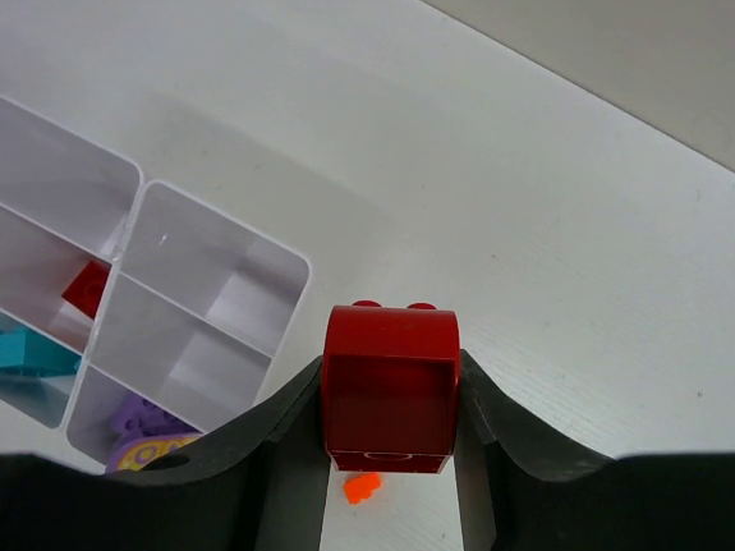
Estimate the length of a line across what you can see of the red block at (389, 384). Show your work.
Physical span ~ 4.2 cm
Endpoints: (386, 470), (393, 308)
Span in pixels = sqrt((393 - 386)**2 + (470 - 308)**2) = 162 px
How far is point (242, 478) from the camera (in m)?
0.065
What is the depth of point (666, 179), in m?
0.386
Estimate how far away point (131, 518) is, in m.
0.044
